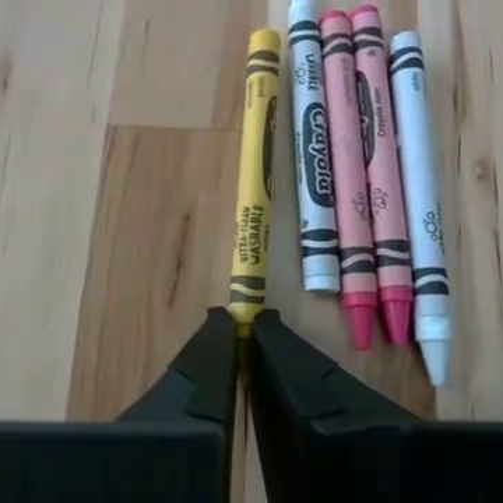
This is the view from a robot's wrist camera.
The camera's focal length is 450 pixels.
Q1. If the picture were reflected across its vertical centre line, is the pink crayon at <373, 92> then to the right or left of the yellow crayon at <261, 76>?
A1. left

Q2. If the camera had to face away from the white crayon at <404, 62>, which way would it rotate, left or right?
A2. left

Q3. To put a marker next to the yellow crayon at <261, 76> on the side farthest from the white crayon at <404, 62>, should it go on the left or right of the yellow crayon at <261, 76> in the photo?
A3. left

